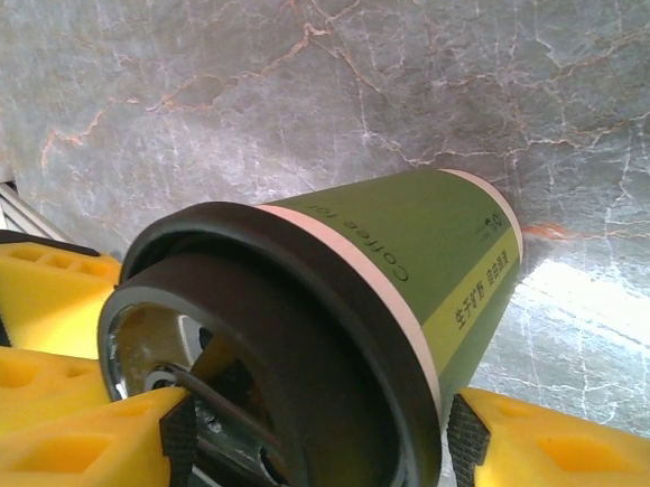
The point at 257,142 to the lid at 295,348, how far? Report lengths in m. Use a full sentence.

Measured point to point, the point at 257,142 and the lid at 295,348 are 0.180 m apart.

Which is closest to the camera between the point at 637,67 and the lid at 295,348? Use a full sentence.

Comparing how far the point at 637,67 and the lid at 295,348 are from the camera, the nearer is the lid at 295,348.

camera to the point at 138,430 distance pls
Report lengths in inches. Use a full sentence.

The camera sees the point at 138,430 at a depth of 2.8 in.

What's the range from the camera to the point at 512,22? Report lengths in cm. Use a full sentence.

From the lens, the point at 512,22 is about 14.2 cm away.

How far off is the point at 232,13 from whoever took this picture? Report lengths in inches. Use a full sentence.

The camera sees the point at 232,13 at a depth of 8.5 in.

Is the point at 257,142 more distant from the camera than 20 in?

no

